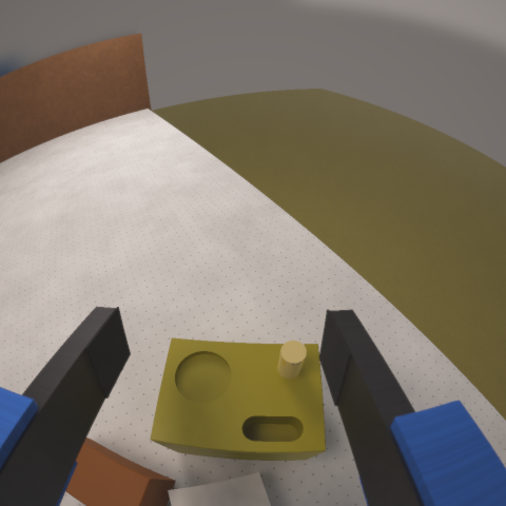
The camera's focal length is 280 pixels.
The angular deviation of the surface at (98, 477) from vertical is 90 deg.
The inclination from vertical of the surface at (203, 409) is 90 deg.
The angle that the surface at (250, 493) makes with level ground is 0 deg.
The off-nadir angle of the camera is 47 deg.
